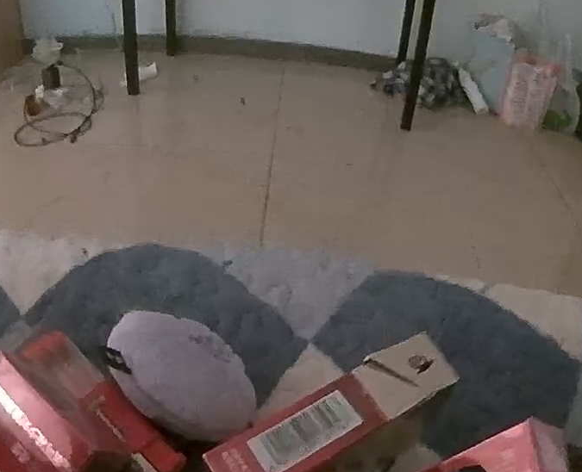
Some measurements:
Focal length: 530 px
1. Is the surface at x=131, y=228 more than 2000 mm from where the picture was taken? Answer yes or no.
no
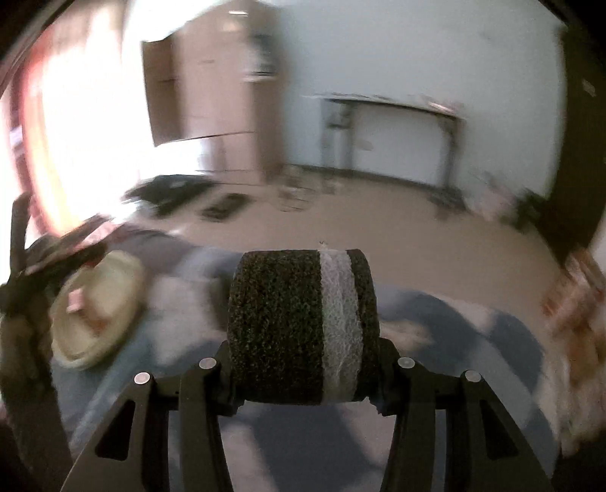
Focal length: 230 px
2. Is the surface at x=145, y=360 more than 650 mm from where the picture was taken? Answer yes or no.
no
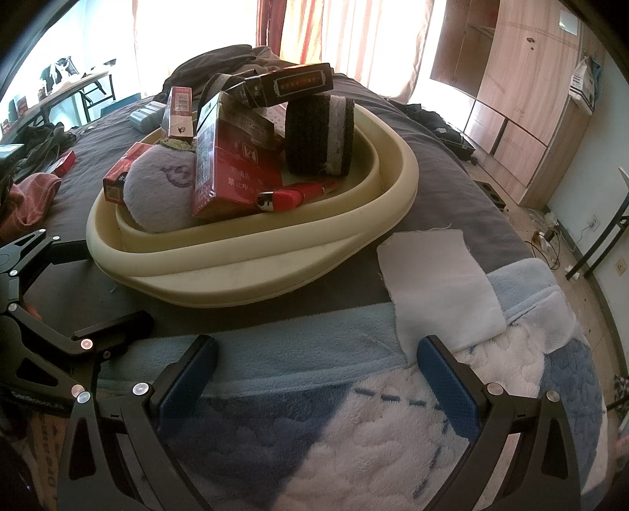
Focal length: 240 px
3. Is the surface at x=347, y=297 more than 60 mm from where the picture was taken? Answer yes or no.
yes
